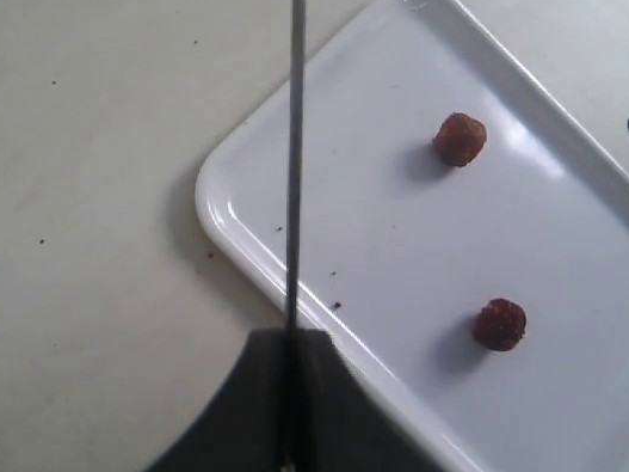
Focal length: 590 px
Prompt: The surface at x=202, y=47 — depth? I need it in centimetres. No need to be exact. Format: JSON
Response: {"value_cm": 29}

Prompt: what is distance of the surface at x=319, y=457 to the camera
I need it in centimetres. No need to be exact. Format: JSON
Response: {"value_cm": 7}

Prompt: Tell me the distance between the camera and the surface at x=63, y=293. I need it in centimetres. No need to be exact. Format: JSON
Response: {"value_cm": 25}

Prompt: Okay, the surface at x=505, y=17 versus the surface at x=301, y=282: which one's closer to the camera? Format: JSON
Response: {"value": "surface at x=301, y=282"}

